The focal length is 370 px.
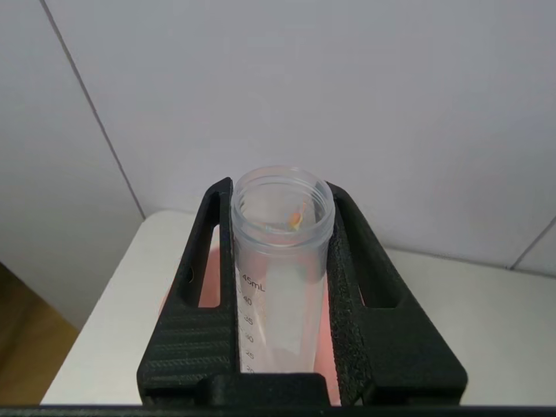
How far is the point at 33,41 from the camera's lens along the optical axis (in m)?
0.276

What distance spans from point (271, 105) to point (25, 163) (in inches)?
12.47

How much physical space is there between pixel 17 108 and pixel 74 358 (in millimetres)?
247

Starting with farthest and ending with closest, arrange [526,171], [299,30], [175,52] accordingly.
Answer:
[526,171] → [175,52] → [299,30]

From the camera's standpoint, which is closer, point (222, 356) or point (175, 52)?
point (222, 356)

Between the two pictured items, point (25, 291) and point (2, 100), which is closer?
point (2, 100)

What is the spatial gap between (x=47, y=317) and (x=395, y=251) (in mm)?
1310

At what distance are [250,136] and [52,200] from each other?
0.312m

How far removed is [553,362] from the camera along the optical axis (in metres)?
0.326

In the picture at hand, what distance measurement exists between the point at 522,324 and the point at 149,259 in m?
0.362

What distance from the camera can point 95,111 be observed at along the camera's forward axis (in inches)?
12.82

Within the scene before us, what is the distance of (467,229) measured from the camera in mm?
358

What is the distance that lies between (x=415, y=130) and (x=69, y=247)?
0.541m

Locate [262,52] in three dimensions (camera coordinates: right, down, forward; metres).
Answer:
(-0.011, -0.107, 0.255)

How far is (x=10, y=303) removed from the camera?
1.288 m

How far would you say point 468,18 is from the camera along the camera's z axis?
0.219 m

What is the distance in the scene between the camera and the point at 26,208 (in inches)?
19.50

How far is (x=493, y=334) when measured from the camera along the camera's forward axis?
341mm

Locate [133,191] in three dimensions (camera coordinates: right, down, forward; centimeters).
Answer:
(-16.6, -2.0, 41.4)

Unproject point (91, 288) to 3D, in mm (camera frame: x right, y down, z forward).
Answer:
(-369, 158, 706)

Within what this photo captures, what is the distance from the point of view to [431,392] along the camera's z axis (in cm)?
6.7

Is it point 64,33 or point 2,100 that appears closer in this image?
point 64,33

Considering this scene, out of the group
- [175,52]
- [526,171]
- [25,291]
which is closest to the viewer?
[175,52]
